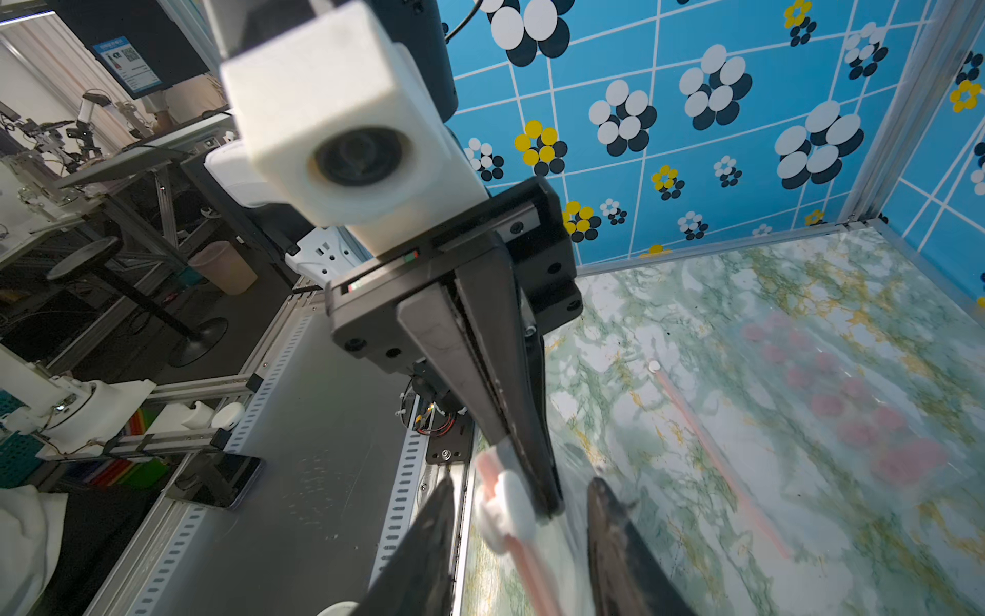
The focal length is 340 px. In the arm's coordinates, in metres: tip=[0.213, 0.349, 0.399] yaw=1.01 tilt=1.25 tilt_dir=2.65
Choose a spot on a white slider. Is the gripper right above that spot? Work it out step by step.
White slider: at (505, 512)
Where the gripper would land: (514, 497)
Error right in the image ≈ -0.002 m
Error up in the image ≈ -0.005 m
Image right, in the arm's axes = (cos(yaw), sin(yaw)) = (cos(1.01), sin(1.01)) = (0.532, 0.847)
Image up, in the arm's axes = (-sin(yaw), cos(yaw)) = (-0.847, 0.532)
Move = error right × image right + error up × image up = -0.002 × (0.532, 0.847) + (-0.005) × (-0.847, 0.532) = (0.003, -0.004) m
New position = tip + move = (0.213, 0.349) + (0.003, -0.004) = (0.216, 0.345) m
Distance to move = √(0.003² + (-0.004)²) = 0.005 m
Lined up (within 0.02 m)? 0.005 < 0.02, so yes
